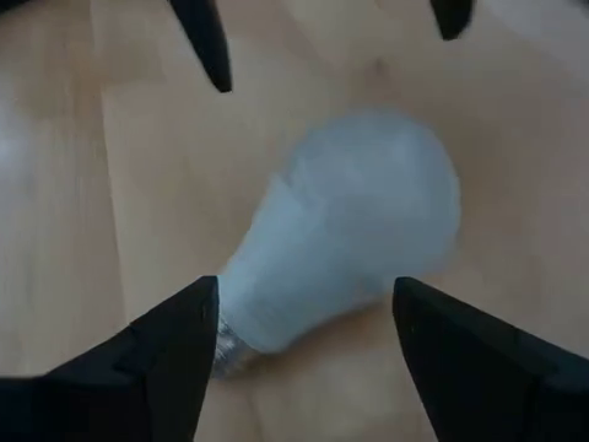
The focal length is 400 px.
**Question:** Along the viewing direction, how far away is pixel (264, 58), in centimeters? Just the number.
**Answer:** 23.9

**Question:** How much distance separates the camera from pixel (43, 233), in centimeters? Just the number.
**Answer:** 20.4

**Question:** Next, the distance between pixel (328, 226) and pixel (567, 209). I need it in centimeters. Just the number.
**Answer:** 9.9

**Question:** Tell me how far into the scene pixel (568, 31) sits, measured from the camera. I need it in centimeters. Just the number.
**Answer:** 19.7

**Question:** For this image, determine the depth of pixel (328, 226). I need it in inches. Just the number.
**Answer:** 4.5

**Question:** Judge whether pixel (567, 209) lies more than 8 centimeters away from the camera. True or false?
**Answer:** True.

